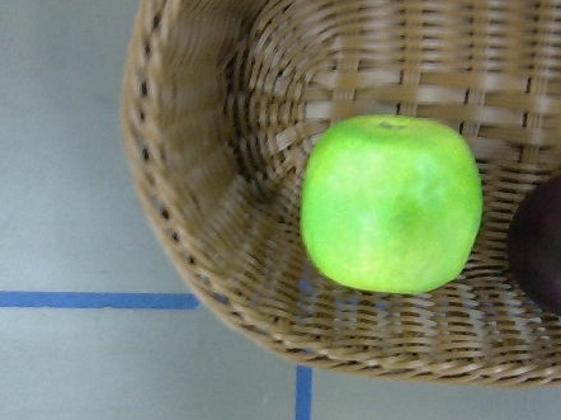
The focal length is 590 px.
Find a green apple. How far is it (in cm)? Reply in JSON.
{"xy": [391, 215], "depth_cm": 24.5}
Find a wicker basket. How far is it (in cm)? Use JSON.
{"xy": [529, 52], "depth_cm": 29.7}
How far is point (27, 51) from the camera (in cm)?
30.0
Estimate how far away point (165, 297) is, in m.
0.343
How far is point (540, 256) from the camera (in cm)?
28.2
